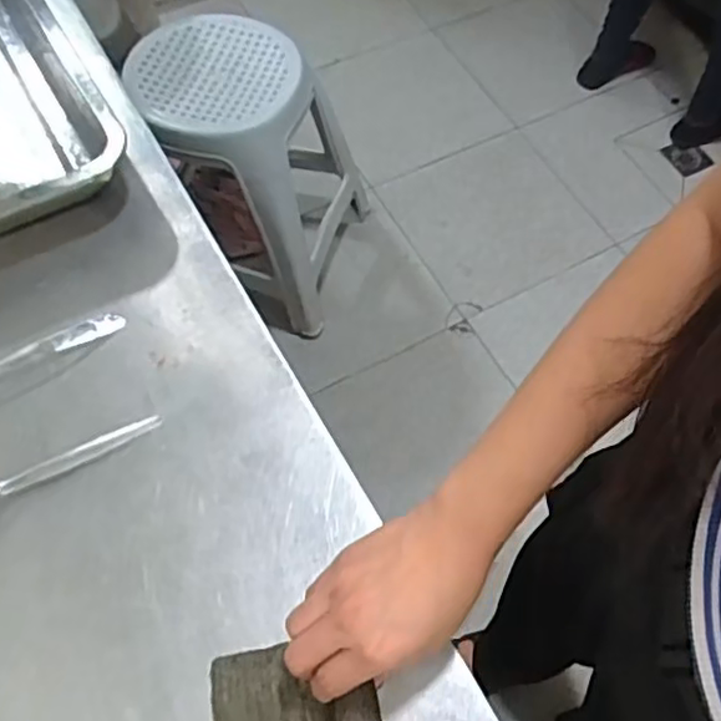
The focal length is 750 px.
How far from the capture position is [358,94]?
1.869 m

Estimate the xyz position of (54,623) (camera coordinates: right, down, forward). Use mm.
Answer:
(-178, 157, 487)

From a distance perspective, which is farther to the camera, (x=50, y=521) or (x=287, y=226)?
(x=287, y=226)

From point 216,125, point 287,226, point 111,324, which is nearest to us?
point 111,324

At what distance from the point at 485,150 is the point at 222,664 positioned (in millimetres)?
1492

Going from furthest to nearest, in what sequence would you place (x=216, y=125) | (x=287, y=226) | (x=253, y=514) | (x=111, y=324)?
(x=287, y=226) > (x=216, y=125) > (x=111, y=324) > (x=253, y=514)

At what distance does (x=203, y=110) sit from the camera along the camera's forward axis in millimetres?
1201

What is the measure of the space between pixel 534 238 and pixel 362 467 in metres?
0.647

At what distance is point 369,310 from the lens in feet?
5.002

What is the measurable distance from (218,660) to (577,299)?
1216 millimetres

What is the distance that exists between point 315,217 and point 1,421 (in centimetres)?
121.2

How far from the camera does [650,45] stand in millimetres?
1858

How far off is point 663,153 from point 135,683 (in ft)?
5.413

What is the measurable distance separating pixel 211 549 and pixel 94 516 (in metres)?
0.078

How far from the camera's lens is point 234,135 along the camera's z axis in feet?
3.808

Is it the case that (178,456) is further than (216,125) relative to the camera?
No

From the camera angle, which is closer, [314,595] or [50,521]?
[314,595]

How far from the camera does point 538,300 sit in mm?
1519

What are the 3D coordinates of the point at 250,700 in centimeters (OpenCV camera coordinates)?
(-6.0, 19.6, 45.3)

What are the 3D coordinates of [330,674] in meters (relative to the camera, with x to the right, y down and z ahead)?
(-0.013, 0.167, 0.410)

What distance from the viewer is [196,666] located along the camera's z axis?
47.1 centimetres

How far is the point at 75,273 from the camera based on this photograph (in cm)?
61.7

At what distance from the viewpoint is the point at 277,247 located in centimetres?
132.3
